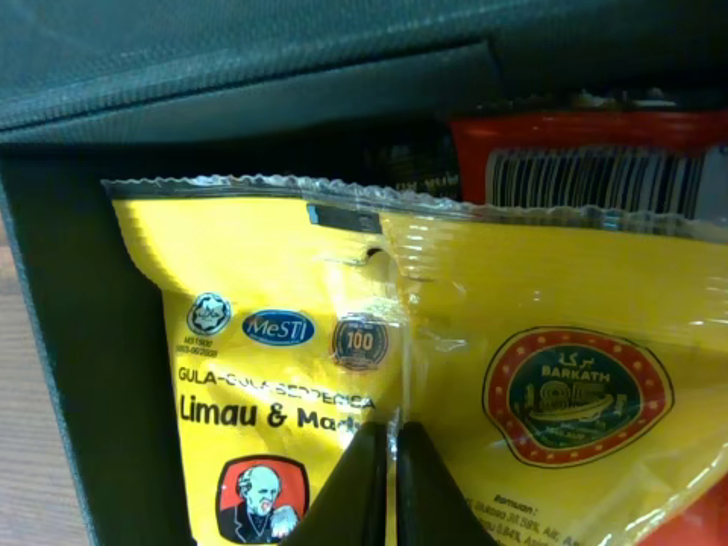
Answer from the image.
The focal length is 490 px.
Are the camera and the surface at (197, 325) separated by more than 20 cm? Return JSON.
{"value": false}
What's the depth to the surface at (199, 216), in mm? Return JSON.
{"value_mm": 89}
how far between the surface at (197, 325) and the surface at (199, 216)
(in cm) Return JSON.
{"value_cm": 2.3}
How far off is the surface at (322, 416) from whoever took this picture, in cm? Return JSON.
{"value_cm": 9.1}
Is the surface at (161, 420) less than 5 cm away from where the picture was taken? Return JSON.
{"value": false}
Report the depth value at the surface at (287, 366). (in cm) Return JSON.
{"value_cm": 9.3}
